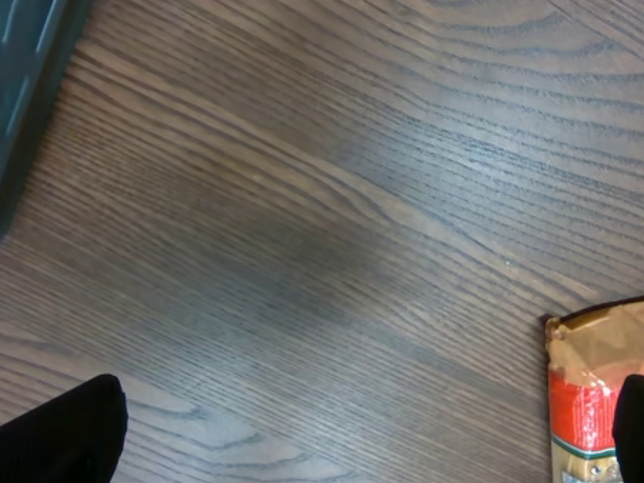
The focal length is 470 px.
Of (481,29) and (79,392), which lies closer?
(79,392)

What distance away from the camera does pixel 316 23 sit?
23.5cm

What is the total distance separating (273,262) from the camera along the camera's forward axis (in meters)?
0.260

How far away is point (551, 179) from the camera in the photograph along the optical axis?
0.243 metres

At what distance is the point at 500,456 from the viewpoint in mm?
277

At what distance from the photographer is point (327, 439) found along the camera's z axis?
280 mm

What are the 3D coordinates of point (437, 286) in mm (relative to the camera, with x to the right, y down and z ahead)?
(66, 25, 258)

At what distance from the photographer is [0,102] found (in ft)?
0.629

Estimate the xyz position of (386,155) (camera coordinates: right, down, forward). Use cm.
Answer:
(3.5, -4.6, 24.6)

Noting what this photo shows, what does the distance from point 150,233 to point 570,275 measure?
23.6 cm

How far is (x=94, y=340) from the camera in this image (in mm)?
275

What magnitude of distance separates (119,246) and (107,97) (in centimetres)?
7.8

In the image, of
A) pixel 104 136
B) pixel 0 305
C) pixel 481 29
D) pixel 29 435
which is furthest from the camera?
pixel 0 305

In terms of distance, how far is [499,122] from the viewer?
0.239 metres

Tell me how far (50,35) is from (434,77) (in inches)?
6.93

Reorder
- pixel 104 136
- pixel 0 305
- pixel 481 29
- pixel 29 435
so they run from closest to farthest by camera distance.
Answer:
pixel 29 435 < pixel 481 29 < pixel 104 136 < pixel 0 305

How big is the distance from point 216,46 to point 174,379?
0.609 feet

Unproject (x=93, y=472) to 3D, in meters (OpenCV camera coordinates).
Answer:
(-0.042, 0.043, 0.090)

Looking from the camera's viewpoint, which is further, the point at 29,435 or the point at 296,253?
the point at 296,253

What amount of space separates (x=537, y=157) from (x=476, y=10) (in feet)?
0.273

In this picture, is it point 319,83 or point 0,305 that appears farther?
point 0,305

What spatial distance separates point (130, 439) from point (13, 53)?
0.706 feet

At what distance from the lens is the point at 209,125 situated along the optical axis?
0.248 metres
